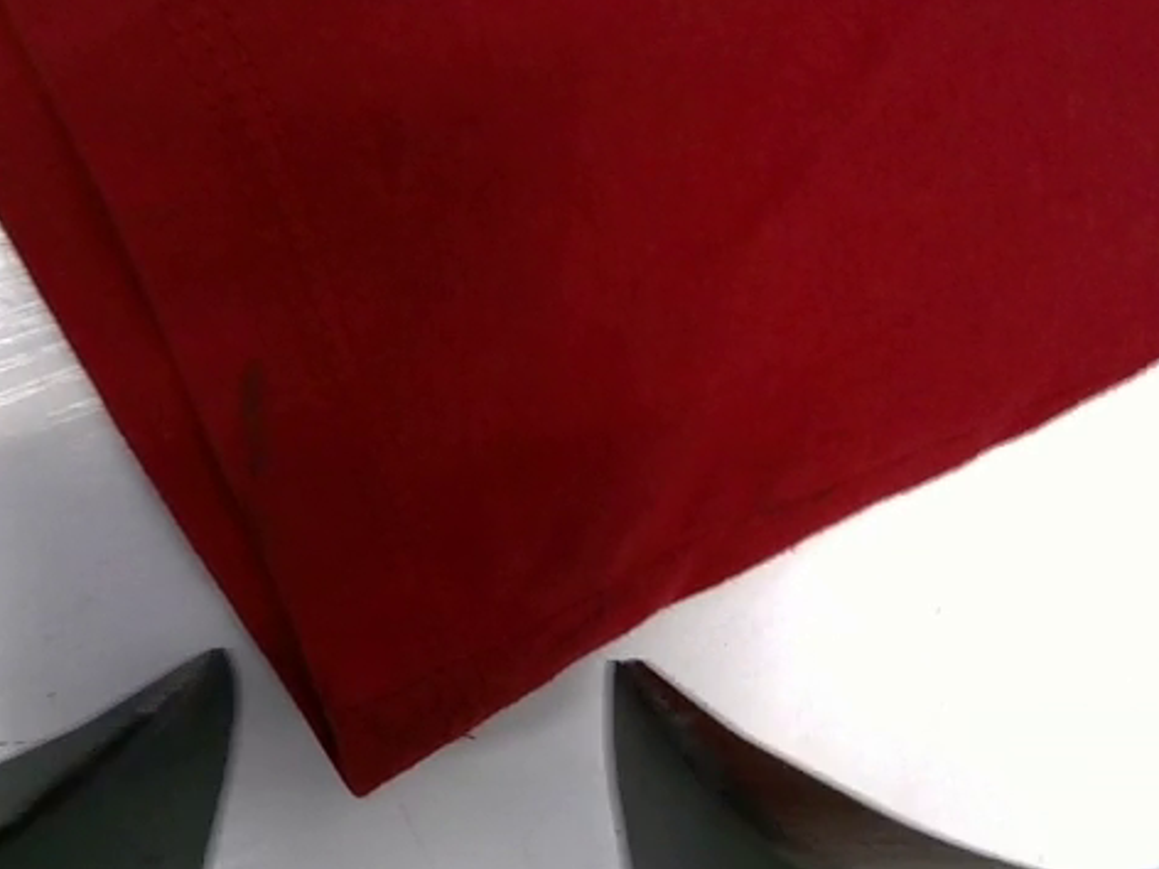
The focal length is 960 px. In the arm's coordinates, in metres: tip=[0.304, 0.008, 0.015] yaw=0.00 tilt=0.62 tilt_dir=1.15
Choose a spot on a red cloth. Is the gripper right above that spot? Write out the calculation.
Red cloth: pixel (499, 298)
Spot straight below the gripper: (413, 667)
Error right in the picture ≈ 0.013 m
Error up in the picture ≈ 0.056 m
Picture right, in the arm's axes = (cos(yaw), sin(yaw)) = (cos(0.00), sin(0.00)) = (1.000, 0.000)
Picture up, in the arm's axes = (-sin(yaw), cos(yaw)) = (0.000, 1.000)
Move = error right * picture right + error up * picture up = 0.013 * (1.000, 0.000) + 0.056 * (0.000, 1.000) = (0.013, 0.056) m
New position = tip + move = (0.304, 0.008) + (0.013, 0.056) = (0.317, 0.064) m
Distance to move = sqrt(0.013^2 + 0.056^2) = 0.057 m
Lined up (within 0.02 m)? 0.057 >= 0.02, so no
